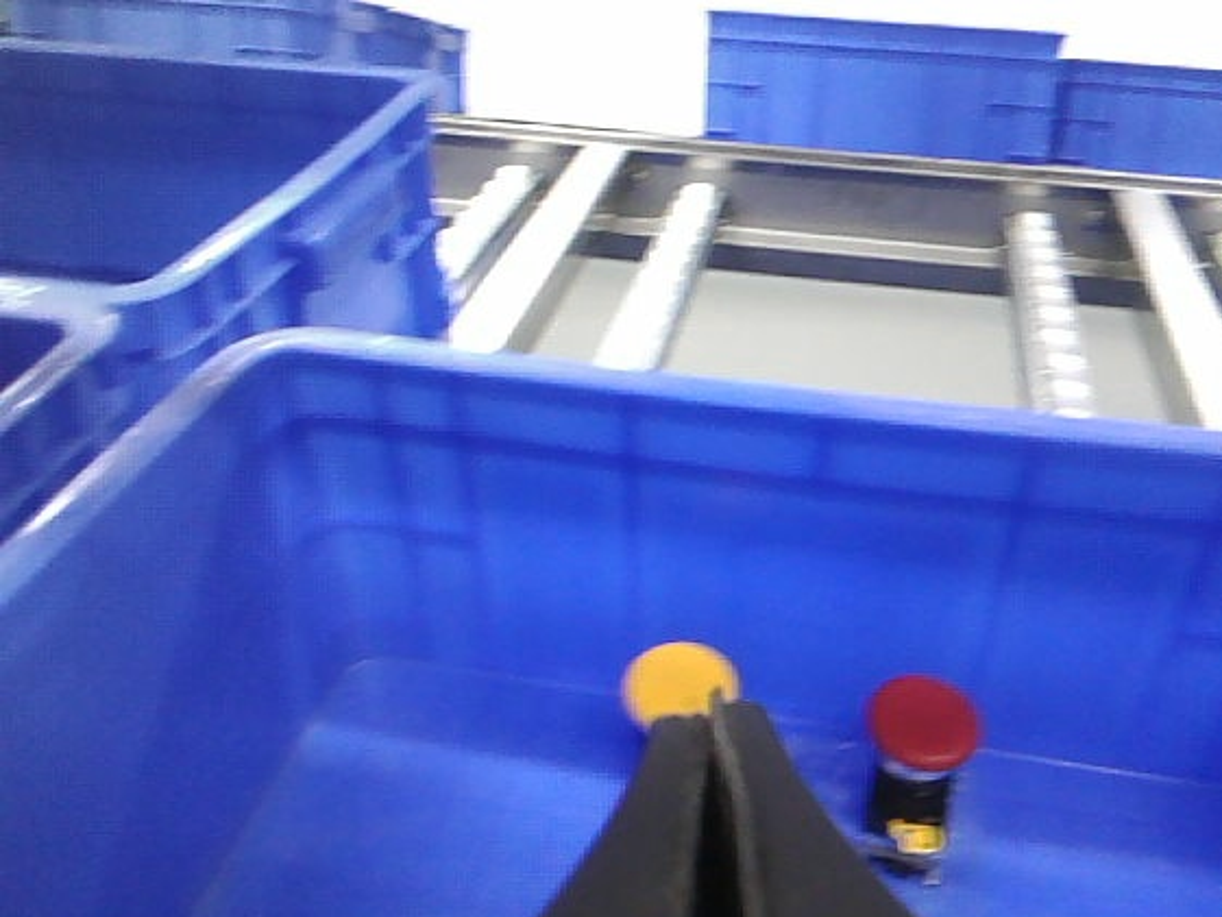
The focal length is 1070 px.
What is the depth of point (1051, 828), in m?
0.418
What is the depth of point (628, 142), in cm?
103.4
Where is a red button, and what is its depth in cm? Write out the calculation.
Pixel: (922, 719)
Endpoints: (870, 723), (979, 723)
Span in the image = 979 - 870 = 109 px
Real span ≈ 3.6 cm
Distance = focal length · real span / span in the image = 1070 · 3.6 / 109 = 35.3 cm
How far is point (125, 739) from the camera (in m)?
0.336
